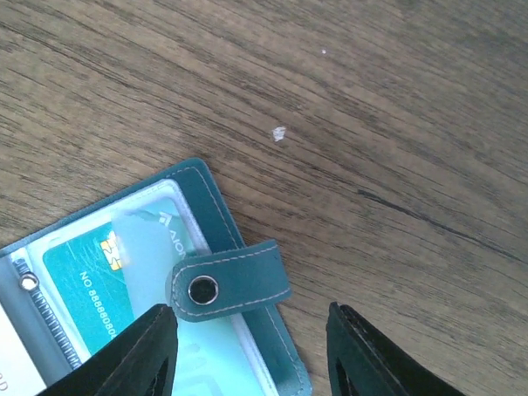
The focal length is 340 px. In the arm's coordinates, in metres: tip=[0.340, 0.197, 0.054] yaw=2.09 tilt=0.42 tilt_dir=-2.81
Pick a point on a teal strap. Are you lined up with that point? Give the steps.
Teal strap: at (250, 276)
Where the gripper would land: (248, 304)
Offset right in the picture ≈ 0.000 m
Offset up in the picture ≈ 0.009 m
Picture right, in the arm's axes = (cos(yaw), sin(yaw)) = (cos(2.09), sin(2.09)) = (-0.496, 0.868)
Picture up, in the arm's axes = (-sin(yaw), cos(yaw)) = (-0.868, -0.496)
Move = offset right * picture right + offset up * picture up = 0.000 * (-0.496, 0.868) + 0.009 * (-0.868, -0.496) = (-0.008, -0.004) m
Goal = tip + move = (0.340, 0.197) + (-0.008, -0.004) = (0.332, 0.193) m
Distance to move = sqrt((-0.008)^2 + (-0.004)^2) = 0.009 m
Lined up (within 0.02 m)? 0.009 < 0.02, so yes
